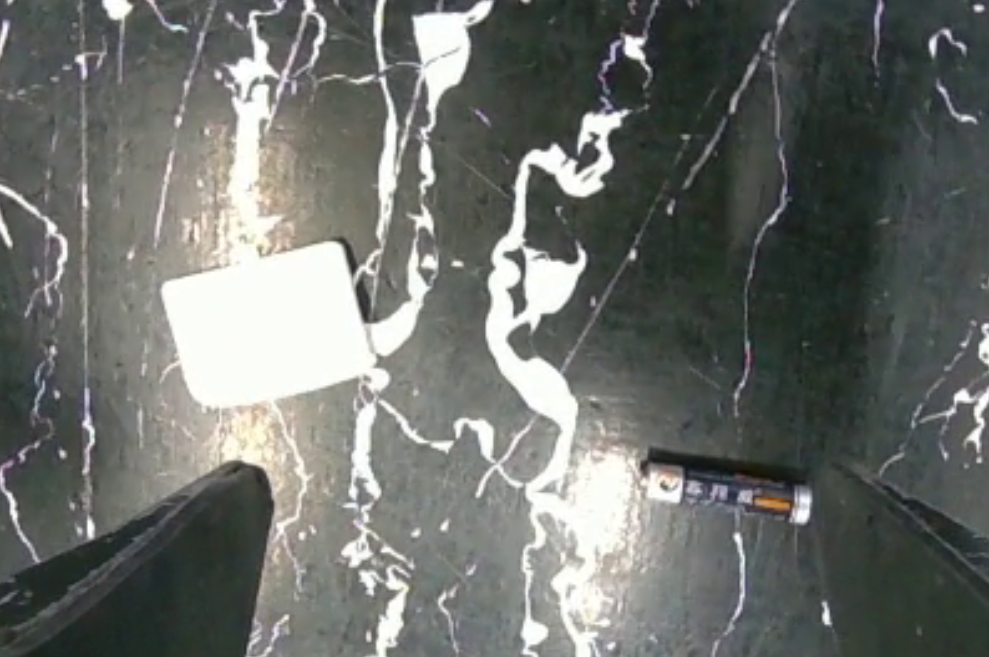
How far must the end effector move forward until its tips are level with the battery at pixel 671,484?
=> 2 inches
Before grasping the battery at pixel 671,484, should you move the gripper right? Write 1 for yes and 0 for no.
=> 1
